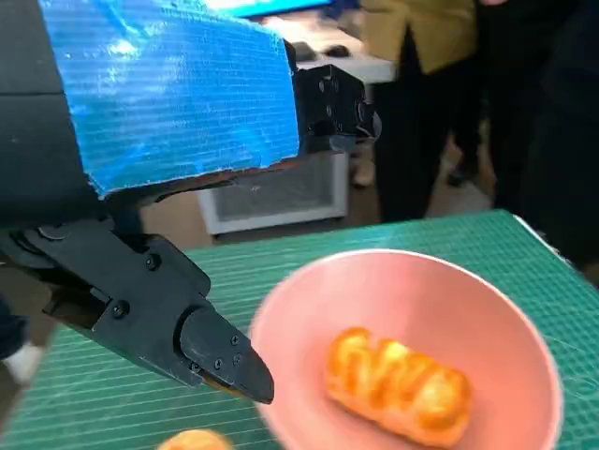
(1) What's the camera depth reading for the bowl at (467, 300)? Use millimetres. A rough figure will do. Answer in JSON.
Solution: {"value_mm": 297}
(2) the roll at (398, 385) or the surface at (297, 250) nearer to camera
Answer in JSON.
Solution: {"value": "roll at (398, 385)"}
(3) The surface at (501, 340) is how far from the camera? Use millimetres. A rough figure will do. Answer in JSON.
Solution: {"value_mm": 270}
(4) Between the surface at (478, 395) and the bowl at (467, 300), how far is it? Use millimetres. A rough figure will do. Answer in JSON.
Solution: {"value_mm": 70}
